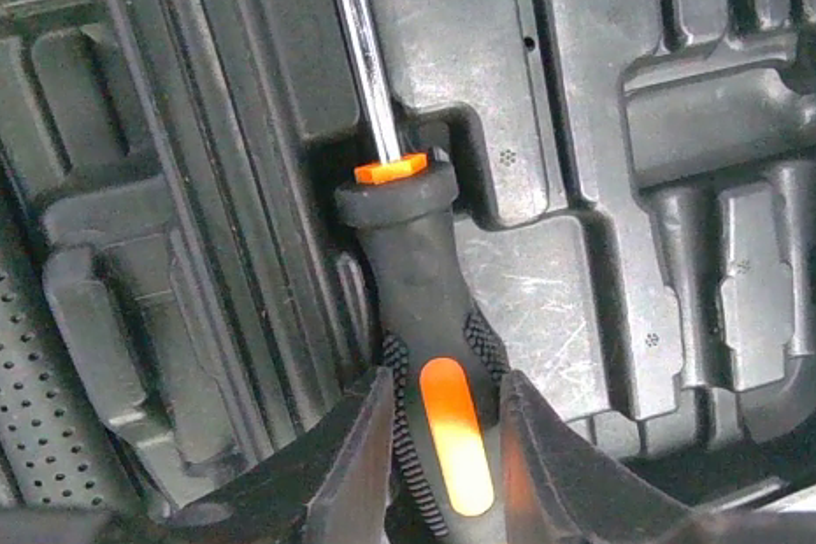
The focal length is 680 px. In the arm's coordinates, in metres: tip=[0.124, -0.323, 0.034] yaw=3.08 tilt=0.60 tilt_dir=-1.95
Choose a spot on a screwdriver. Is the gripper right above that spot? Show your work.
Screwdriver: pixel (443, 353)
Spot straight below the gripper: (443, 387)
Error right in the image ≈ -0.002 m
Error up in the image ≈ 0.012 m
Image right, in the arm's axes = (cos(yaw), sin(yaw)) = (cos(3.08), sin(3.08)) = (-0.998, 0.062)
Image up, in the arm's axes = (-sin(yaw), cos(yaw)) = (-0.062, -0.998)
Move = error right × image right + error up × image up = -0.002 × (-0.998, 0.062) + 0.012 × (-0.062, -0.998) = (0.001, -0.012) m
New position = tip + move = (0.124, -0.323) + (0.001, -0.012) = (0.125, -0.335) m
Length of the move = √(0.001² + (-0.012)²) = 0.012 m
Lined up (within 0.02 m)? 0.012 < 0.02, so yes
